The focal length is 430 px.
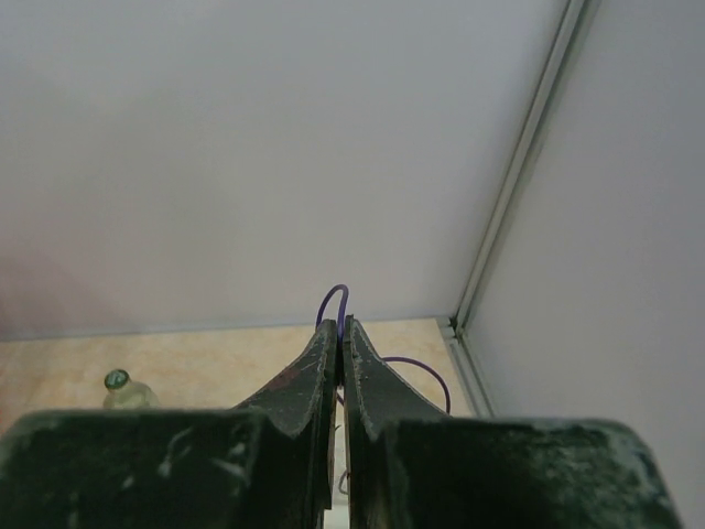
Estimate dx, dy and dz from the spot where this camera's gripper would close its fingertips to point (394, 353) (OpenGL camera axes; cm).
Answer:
(8.2, -13.6, -64.3)

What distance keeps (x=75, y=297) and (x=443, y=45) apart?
689 millimetres

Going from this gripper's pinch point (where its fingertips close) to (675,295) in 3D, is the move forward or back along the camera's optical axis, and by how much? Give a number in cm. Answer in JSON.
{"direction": "forward", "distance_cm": 26.5}

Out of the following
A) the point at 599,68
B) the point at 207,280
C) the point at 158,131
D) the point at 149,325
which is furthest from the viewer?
the point at 149,325

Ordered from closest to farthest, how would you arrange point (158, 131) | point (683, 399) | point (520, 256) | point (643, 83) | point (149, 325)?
point (683, 399)
point (643, 83)
point (158, 131)
point (520, 256)
point (149, 325)

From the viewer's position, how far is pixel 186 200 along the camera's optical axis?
2.072 ft

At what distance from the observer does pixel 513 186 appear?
2.209 ft

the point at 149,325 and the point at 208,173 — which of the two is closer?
the point at 208,173

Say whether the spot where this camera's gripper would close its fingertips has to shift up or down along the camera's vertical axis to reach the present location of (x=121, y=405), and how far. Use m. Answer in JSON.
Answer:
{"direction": "down", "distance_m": 0.151}

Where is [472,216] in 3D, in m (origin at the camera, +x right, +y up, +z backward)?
(0.202, 0.087, -0.731)

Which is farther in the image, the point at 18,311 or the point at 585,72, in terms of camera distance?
the point at 18,311

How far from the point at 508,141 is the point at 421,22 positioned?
8.89 inches

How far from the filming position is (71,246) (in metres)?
0.65

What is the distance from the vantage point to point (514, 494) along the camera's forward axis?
3.0 centimetres

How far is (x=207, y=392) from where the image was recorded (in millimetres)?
699

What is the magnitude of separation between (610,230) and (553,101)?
206 millimetres

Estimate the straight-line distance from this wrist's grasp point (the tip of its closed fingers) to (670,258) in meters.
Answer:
0.42

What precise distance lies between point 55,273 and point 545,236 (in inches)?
29.74

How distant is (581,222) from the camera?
54.2cm

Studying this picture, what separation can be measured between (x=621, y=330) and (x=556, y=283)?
0.12 meters

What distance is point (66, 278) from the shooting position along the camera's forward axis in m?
0.69

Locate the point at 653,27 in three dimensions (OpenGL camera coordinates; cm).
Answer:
(30.2, 24.2, -42.8)

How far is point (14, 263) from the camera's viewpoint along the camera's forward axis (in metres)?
0.66

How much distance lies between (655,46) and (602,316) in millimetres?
291

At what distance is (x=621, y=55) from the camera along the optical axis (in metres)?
0.47

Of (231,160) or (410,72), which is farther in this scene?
(231,160)

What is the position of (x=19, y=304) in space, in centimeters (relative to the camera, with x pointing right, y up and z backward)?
(-55.7, -6.1, -71.3)
